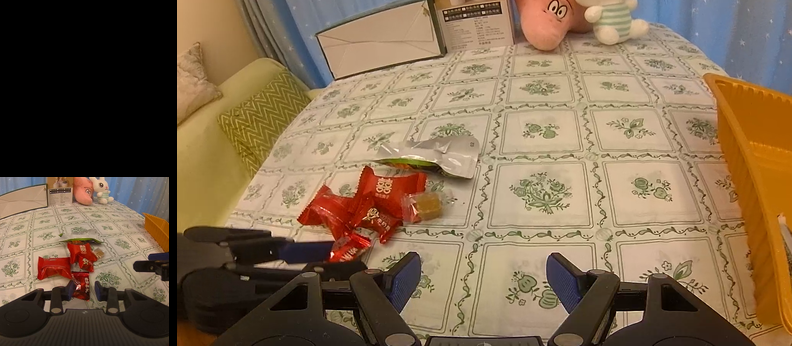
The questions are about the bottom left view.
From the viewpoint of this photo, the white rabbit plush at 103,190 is 42.6 cm away.
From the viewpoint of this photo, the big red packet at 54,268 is 15.8 cm away.
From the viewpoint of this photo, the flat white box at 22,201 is 31.9 cm away.
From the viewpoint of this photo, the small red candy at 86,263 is 18.0 cm away.
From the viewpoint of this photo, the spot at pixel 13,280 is 15.8 cm away.
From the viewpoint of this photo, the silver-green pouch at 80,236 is 23.1 cm away.
